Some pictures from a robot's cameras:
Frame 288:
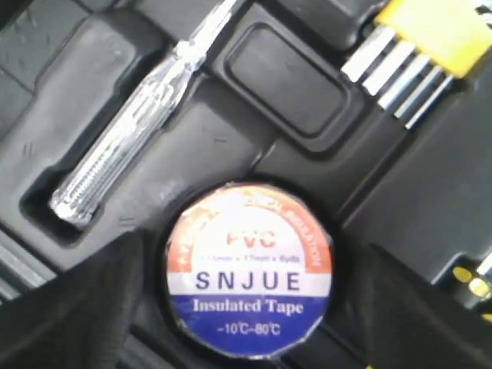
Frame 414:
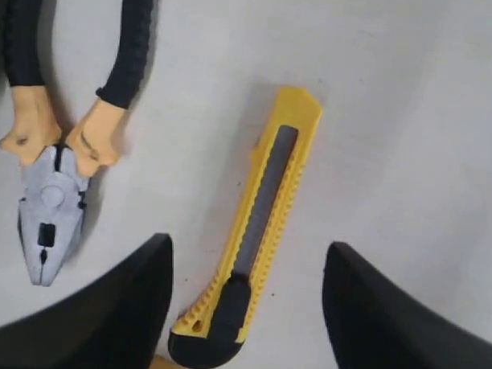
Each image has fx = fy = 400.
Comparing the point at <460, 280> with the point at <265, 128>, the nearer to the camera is the point at <265, 128>.
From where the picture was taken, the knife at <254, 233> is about 18.7 cm away.
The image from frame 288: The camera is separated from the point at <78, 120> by 12.1 cm.
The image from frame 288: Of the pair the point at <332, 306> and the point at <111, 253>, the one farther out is the point at <332, 306>.
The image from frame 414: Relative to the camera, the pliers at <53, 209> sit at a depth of 17.0 cm.
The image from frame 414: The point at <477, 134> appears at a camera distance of 19.3 cm.
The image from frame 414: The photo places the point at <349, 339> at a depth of 9.9 cm.
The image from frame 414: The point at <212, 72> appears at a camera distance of 17.4 cm.
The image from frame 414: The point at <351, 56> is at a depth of 17.7 cm.
